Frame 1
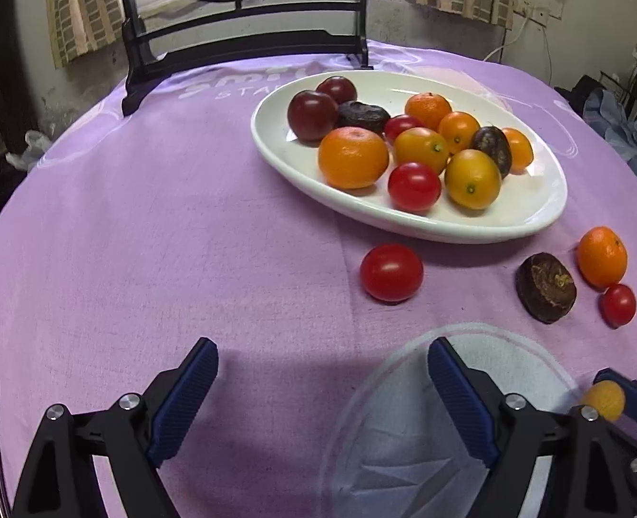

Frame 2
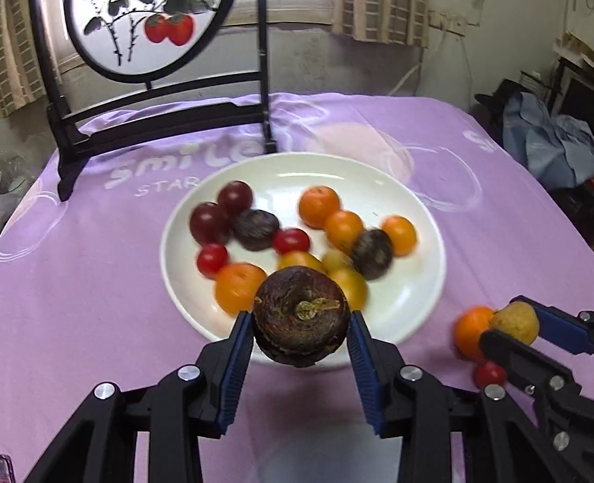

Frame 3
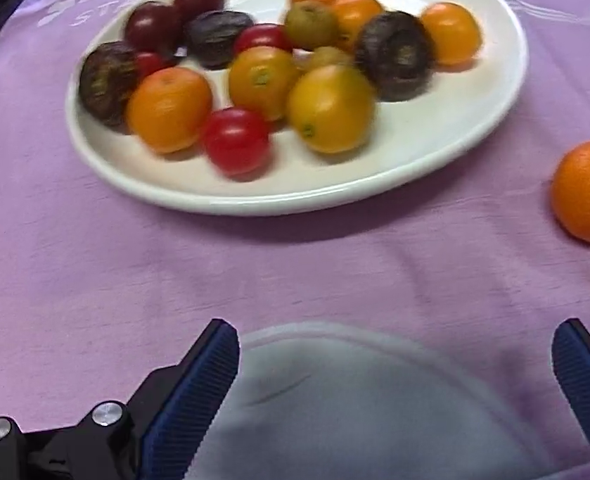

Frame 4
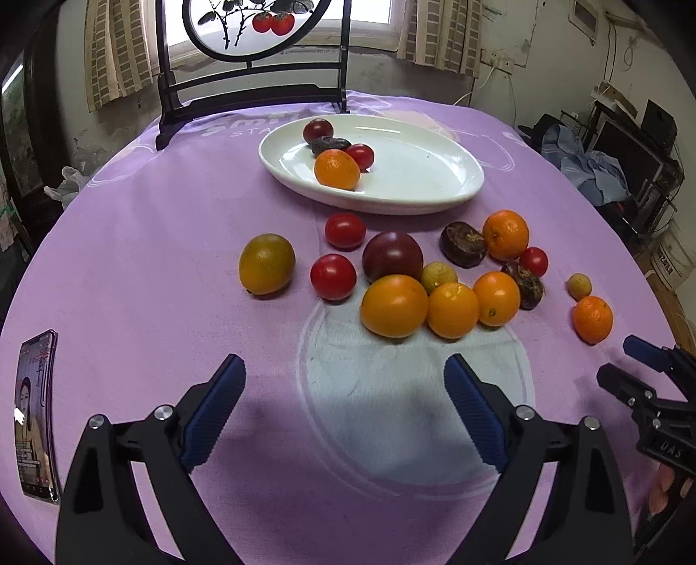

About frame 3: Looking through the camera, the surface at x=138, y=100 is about 7 inches away.
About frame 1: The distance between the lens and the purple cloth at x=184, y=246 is 7 inches.
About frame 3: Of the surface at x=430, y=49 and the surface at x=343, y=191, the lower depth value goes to the surface at x=343, y=191.
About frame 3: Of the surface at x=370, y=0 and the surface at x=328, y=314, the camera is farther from the surface at x=370, y=0.
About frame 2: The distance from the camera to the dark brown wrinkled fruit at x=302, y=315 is 4 inches.
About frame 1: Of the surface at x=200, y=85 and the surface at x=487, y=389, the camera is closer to the surface at x=487, y=389.
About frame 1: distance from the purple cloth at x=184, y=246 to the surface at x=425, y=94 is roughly 9 inches
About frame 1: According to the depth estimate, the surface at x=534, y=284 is 5 inches from the camera.
